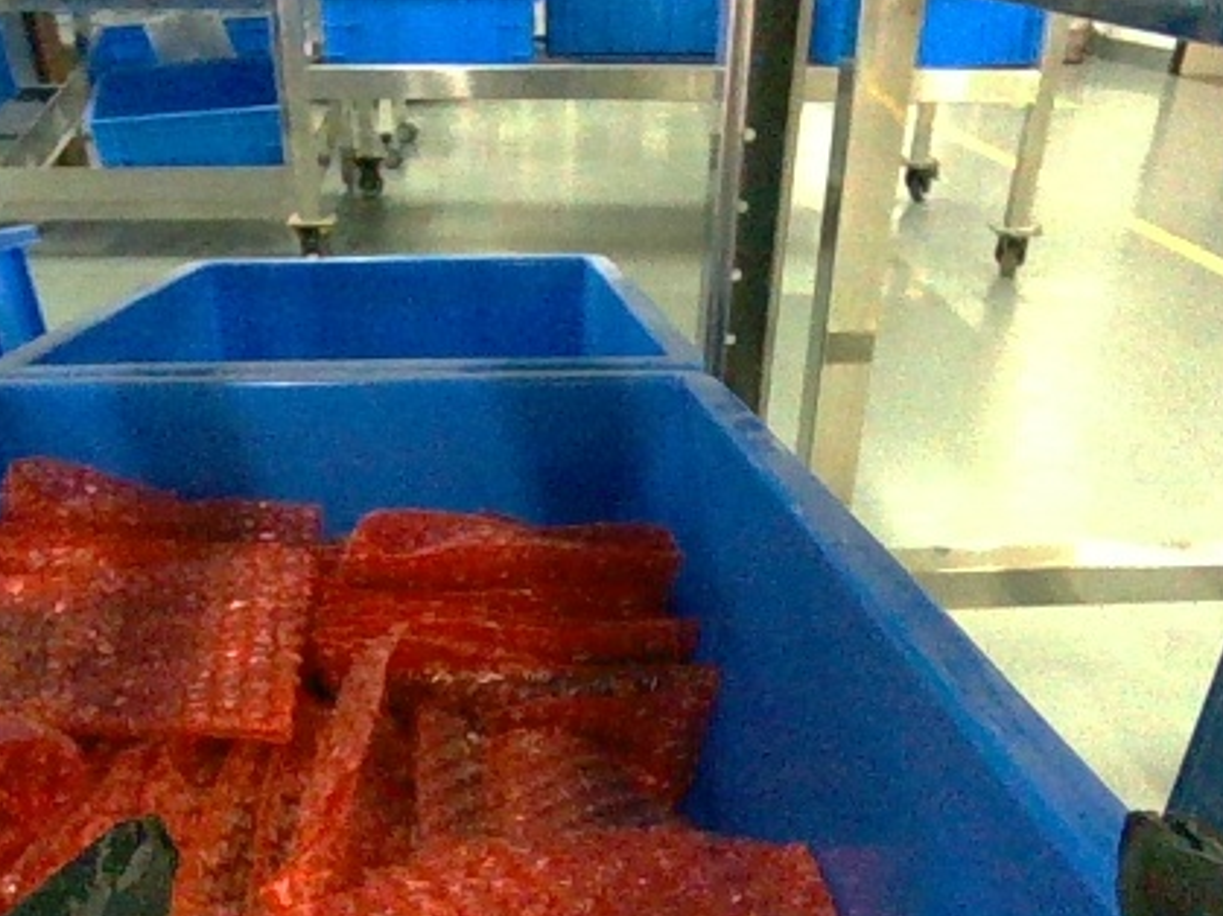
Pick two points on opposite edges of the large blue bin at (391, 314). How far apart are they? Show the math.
True span ≈ 34.5 cm
Edges: (91, 320), (657, 310)
Apparent span = √((657 - 91)² + (320 - 310)²) = 566 px
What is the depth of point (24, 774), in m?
0.339
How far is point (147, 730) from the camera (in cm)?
38.2
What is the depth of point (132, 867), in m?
0.089
